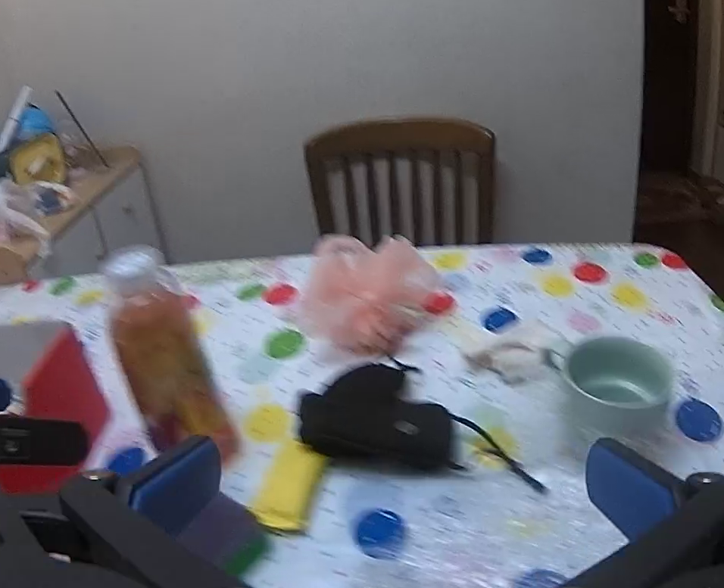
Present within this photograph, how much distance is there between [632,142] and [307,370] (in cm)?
114.6

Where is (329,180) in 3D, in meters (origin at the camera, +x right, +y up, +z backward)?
(-0.079, 0.271, -1.333)

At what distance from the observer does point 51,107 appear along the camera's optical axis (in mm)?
1254

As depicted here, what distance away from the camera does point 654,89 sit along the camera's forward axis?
2.58 meters

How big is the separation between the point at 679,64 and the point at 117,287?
10.139ft

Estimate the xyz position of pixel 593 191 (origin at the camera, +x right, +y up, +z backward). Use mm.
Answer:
(592, 268, -1355)

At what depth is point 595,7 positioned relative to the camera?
1122mm

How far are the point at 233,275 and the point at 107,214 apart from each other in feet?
1.90

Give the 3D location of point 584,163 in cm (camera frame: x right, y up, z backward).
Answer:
(55.4, 33.4, -131.8)

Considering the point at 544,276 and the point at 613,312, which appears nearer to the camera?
the point at 613,312

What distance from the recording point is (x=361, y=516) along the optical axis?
1.238ft

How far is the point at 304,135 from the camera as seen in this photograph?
1.31 meters

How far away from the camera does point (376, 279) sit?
532mm

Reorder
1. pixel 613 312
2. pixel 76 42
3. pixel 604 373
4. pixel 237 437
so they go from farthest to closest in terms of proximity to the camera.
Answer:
pixel 76 42
pixel 613 312
pixel 237 437
pixel 604 373

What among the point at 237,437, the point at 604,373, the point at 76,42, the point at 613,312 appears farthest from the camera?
the point at 76,42

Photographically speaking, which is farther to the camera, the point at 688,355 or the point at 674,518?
the point at 688,355

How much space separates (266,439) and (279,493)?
0.08 m

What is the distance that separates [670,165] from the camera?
2784 millimetres

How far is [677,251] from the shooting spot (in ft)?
7.04

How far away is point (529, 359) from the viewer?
0.48 meters

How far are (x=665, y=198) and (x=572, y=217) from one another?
1.56 metres

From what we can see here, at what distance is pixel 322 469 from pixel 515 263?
374 millimetres
